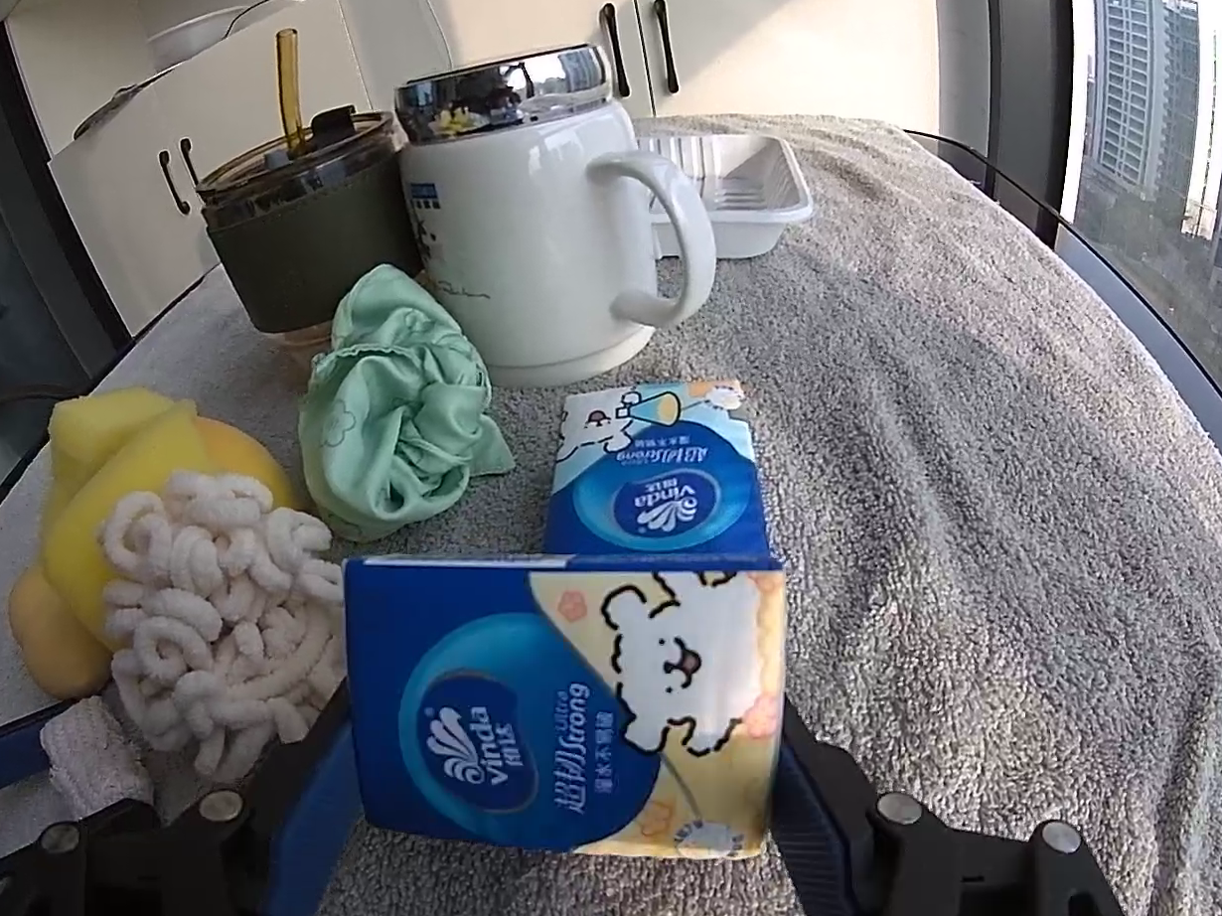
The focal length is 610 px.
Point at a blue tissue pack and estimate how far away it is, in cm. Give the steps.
Position in the image: (652, 460)
Edges: (555, 467), (755, 467)
Size in pixels = 755 - 555 = 200 px
Real size ≈ 5.0 cm
Depth = focal length × real size / size in pixels = 610 × 5.0 / 200 = 15.2 cm
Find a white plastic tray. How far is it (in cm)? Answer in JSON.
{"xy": [751, 182], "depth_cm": 35.3}
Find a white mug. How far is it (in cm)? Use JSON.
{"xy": [531, 182], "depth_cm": 16.7}
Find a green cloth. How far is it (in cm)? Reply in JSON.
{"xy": [397, 428], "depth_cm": 16.3}
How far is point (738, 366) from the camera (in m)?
0.214
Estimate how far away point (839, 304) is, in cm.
23.2
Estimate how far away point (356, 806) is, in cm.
9.5
